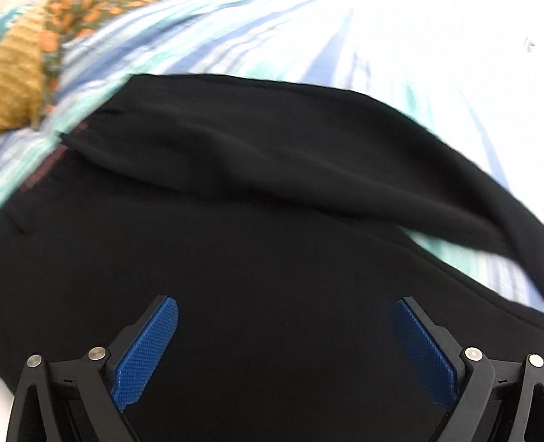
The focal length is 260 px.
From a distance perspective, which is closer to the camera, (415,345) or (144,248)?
(415,345)

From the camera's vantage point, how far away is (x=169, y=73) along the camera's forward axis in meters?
0.316

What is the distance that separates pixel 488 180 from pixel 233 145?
279mm

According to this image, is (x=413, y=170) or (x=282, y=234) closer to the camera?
(x=282, y=234)

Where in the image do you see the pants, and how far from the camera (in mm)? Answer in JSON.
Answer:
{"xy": [270, 215], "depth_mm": 170}

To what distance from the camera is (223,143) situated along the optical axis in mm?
189

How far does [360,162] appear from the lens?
0.213 m

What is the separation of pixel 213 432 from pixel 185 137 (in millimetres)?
200

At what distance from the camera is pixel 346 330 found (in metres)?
0.132

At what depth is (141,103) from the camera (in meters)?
0.235

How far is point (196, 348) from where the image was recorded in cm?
11.8

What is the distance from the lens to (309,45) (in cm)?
42.5

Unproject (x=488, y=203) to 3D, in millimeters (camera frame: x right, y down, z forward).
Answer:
(228, -19, 203)

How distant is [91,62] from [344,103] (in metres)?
0.443

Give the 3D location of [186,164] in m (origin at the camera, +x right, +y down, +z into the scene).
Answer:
(-0.064, -0.042, 0.184)

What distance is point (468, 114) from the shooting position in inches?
14.30

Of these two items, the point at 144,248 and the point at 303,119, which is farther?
the point at 303,119

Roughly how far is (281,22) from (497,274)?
2.263 ft
